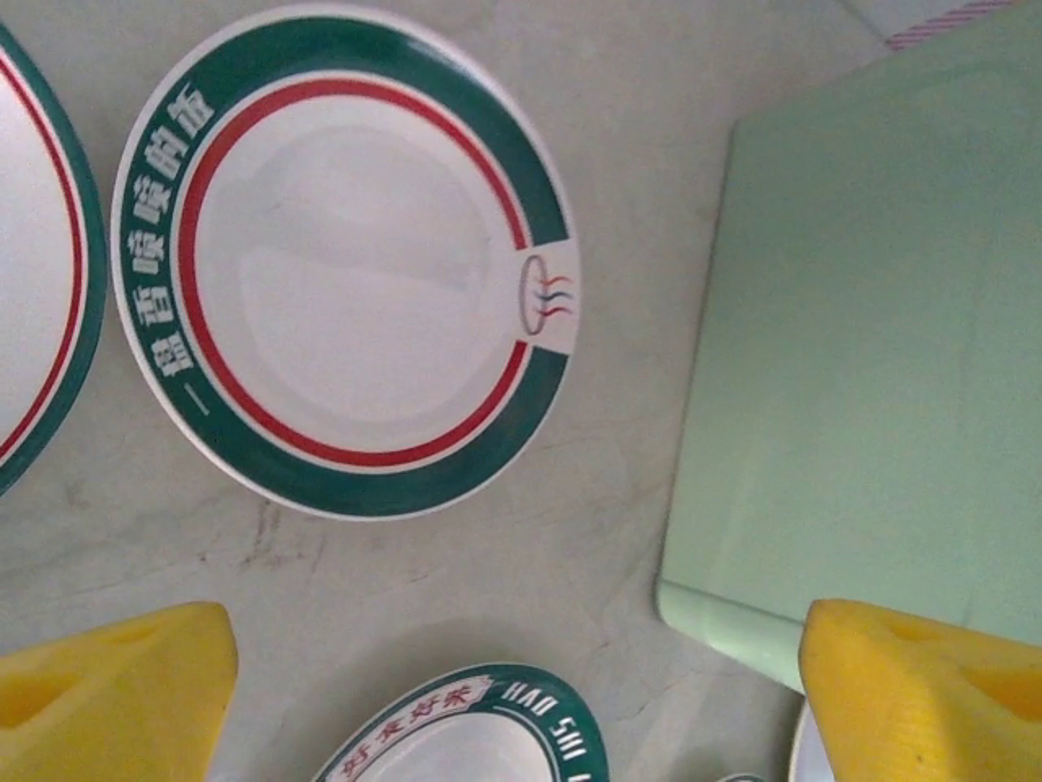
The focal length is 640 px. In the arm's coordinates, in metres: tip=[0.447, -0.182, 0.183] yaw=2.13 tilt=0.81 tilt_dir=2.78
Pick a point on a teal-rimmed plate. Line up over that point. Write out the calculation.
Teal-rimmed plate: pixel (52, 235)
Spot straight below the gripper: (214, 502)
Gap right in the picture: about -0.044 m
Gap up in the picture: about 0.082 m
Picture right, in the arm's axes = (cos(yaw), sin(yaw)) = (cos(2.13), sin(2.13)) = (-0.531, 0.848)
Picture up, in the arm's axes = (-sin(yaw), cos(yaw)) = (-0.848, -0.531)
Move = gap right * picture right + gap up * picture up = -0.044 * (-0.531, 0.848) + 0.082 * (-0.848, -0.531) = (-0.046, -0.081) m
Goal = tip + move = (0.447, -0.182) + (-0.046, -0.081) = (0.401, -0.263) m
Length of the move = sqrt((-0.046)^2 + (-0.081)^2) = 0.093 m
Already lined up (within 0.02 m)? 0.093 >= 0.02, so no
